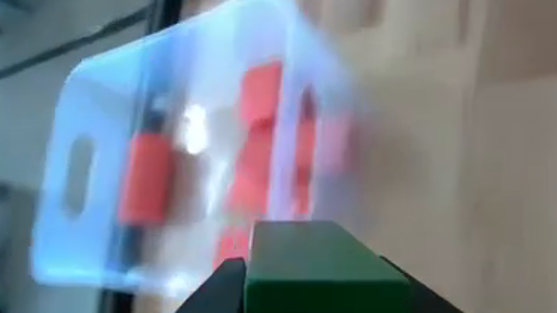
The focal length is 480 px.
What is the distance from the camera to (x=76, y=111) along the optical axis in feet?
1.043

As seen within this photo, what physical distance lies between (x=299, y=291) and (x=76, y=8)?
9.283 ft

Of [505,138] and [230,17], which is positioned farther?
[230,17]

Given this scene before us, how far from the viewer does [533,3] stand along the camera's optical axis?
217 millimetres

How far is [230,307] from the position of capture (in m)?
0.078

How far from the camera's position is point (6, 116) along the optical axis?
9.361 feet

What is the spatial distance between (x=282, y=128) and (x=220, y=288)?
0.105m

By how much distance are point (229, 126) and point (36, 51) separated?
2862 millimetres

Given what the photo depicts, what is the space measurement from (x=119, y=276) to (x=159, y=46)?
15.8 centimetres

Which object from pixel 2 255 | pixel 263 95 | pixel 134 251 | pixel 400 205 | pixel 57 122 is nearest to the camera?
pixel 400 205

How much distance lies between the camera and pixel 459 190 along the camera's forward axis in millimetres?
215

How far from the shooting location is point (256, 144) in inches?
10.53

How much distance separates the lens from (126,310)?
335 millimetres

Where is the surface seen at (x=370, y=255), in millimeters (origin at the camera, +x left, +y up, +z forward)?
(-17, -19, 90)

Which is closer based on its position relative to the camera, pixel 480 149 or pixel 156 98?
pixel 480 149

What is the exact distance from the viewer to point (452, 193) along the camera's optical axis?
0.710ft

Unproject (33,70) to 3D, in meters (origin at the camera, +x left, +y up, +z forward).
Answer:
(1.403, 0.491, 2.754)

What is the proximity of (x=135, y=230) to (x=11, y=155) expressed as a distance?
2734 mm

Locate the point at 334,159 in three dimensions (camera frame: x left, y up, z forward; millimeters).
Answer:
(-25, -2, 219)

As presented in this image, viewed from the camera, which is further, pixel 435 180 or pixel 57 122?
pixel 57 122

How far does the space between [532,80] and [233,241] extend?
6.14 inches

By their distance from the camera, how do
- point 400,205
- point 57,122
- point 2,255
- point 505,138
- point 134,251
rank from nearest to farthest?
point 505,138, point 400,205, point 57,122, point 134,251, point 2,255

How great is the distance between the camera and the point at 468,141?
218mm
